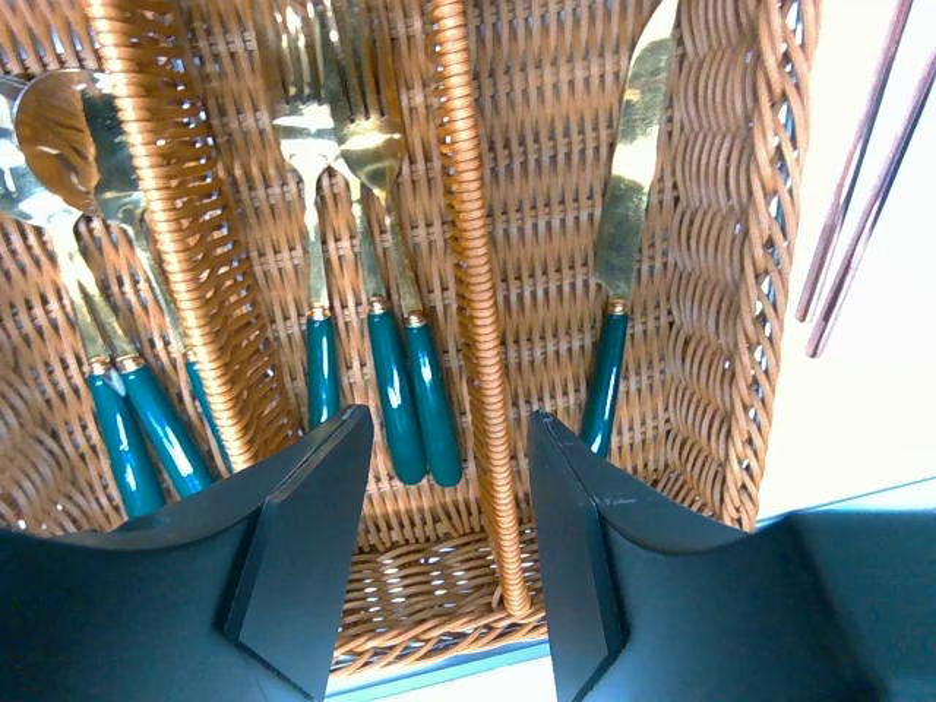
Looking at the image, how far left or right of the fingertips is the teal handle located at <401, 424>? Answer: left by 2.2 cm
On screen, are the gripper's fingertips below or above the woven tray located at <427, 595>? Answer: above
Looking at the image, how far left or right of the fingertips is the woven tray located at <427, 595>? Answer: left by 1.2 cm
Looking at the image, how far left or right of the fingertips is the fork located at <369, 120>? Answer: left by 2.9 cm
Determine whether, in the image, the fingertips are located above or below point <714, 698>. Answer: above
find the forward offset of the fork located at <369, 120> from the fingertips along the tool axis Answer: about 10.5 cm
